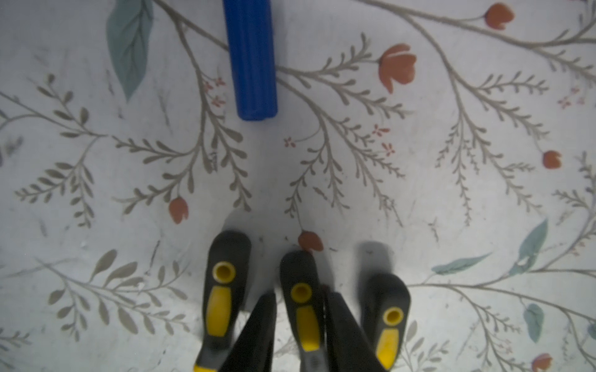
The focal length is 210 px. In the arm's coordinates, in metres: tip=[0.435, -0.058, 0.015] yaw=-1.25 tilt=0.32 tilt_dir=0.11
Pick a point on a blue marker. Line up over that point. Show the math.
Blue marker: at (253, 57)
Where the gripper would land: (297, 303)
Offset right in the picture ~ -0.014 m
Offset up in the picture ~ 0.091 m
Picture right, in the arm's axes = (cos(yaw), sin(yaw)) = (cos(-1.25), sin(-1.25)) = (0.315, -0.949)
Picture up, in the arm's axes = (-sin(yaw), cos(yaw)) = (0.949, 0.315)
Move = offset right * picture right + offset up * picture up = -0.014 * (0.315, -0.949) + 0.091 * (0.949, 0.315) = (0.082, 0.042) m
Target = tip + move = (0.435, -0.058) + (0.082, 0.042) = (0.517, -0.016) m
Length of the move = sqrt(0.082**2 + 0.042**2) = 0.092 m
Lined up before the move (within 0.02 m)? 0.092 >= 0.02, so no
